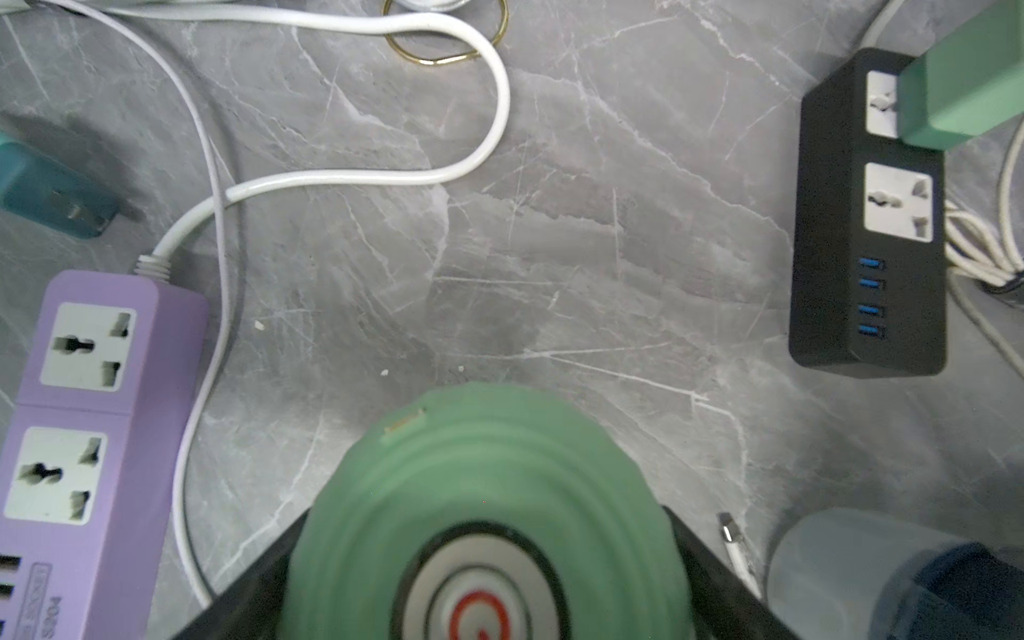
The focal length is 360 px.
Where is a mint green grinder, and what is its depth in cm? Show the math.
Pixel: (488, 523)
Edges: (310, 511), (663, 511)
Apparent span = 663 - 310 = 353 px
Actual span ≈ 6.9 cm
Distance from the camera = focal length * actual span / apparent span = 360 * 6.9 / 353 = 7.0 cm
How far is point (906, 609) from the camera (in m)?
0.12
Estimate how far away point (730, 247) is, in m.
0.20
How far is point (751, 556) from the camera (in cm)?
17.8
